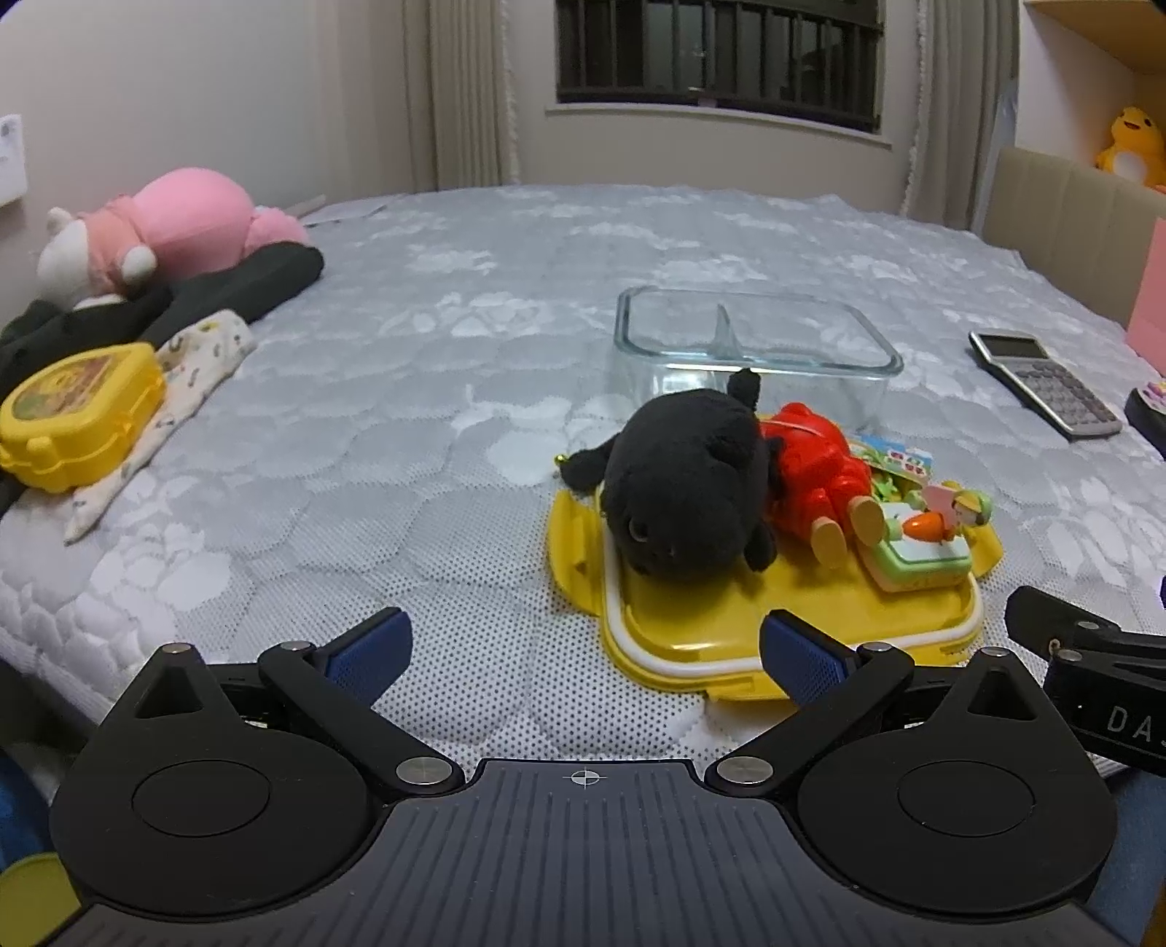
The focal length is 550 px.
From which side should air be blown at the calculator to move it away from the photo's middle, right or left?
Left
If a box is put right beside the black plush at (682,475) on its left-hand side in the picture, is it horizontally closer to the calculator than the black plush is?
No
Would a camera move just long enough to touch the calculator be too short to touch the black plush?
No
